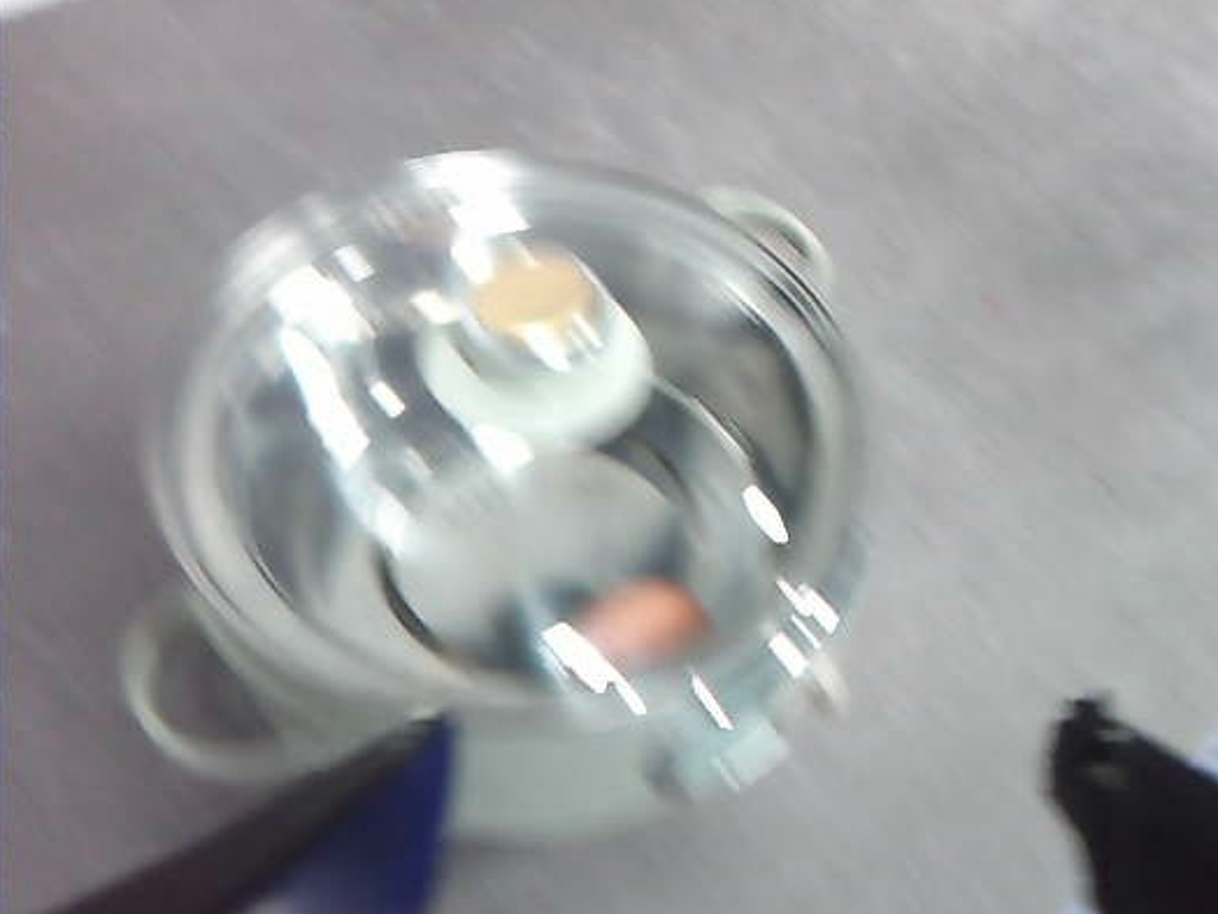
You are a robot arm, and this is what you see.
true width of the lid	232mm
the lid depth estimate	319mm
